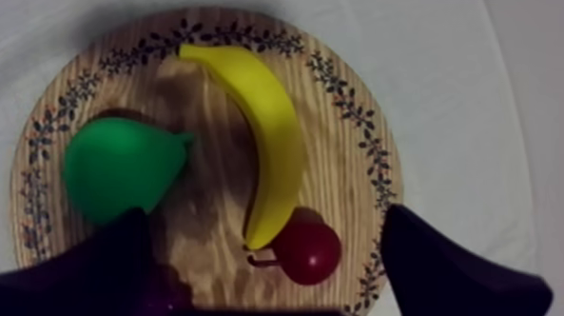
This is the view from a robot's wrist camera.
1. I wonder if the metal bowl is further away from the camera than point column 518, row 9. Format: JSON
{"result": null}
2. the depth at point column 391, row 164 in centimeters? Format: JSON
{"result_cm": 29.8}
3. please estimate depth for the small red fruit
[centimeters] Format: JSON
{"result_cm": 24.5}
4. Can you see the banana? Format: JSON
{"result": true}
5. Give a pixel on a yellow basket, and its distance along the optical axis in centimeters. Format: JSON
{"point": null, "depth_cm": null}
